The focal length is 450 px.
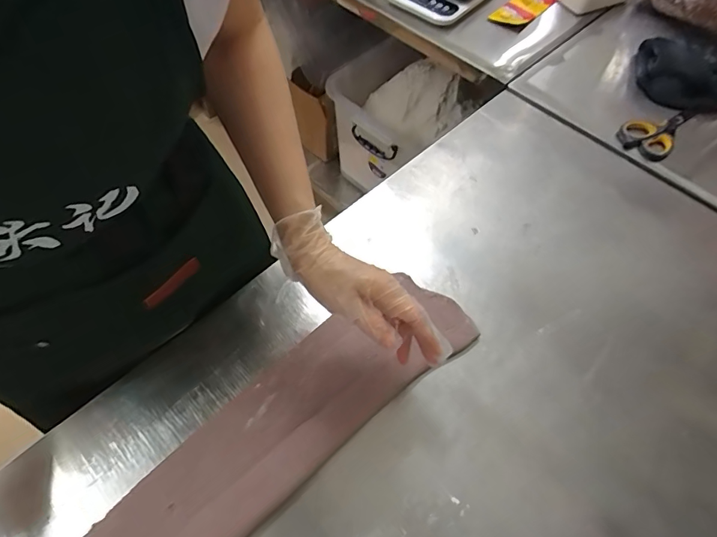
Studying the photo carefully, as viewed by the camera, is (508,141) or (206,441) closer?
(206,441)

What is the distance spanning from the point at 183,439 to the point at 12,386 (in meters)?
0.19

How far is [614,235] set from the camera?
1.962 feet

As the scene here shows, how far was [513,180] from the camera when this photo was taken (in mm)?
638

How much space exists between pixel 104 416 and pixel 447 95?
1.13 meters

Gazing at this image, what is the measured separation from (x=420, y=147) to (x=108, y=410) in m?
1.03

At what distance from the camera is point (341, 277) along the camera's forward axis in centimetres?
38.6

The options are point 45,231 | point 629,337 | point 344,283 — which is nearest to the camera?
point 45,231

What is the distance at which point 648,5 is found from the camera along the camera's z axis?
0.88 metres

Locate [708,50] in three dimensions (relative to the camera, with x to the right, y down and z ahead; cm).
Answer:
(54.0, -33.8, 73.6)

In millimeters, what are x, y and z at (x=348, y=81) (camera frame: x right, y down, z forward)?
(-31, -527, 1265)

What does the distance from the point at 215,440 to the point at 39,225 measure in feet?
0.93

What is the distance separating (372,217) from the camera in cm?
59.7

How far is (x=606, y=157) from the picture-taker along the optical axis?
703mm

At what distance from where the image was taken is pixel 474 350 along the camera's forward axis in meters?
0.52

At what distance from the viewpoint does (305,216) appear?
1.306ft

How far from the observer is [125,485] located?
1.401ft

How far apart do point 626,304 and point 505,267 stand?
5.65 inches

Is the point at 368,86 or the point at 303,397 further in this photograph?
the point at 368,86

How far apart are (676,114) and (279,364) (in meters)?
0.70

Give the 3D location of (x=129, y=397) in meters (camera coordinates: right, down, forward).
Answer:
(-0.249, 0.141, 0.471)

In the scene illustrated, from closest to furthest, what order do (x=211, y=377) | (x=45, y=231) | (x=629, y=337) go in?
1. (x=45, y=231)
2. (x=211, y=377)
3. (x=629, y=337)

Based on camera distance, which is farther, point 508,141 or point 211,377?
point 508,141
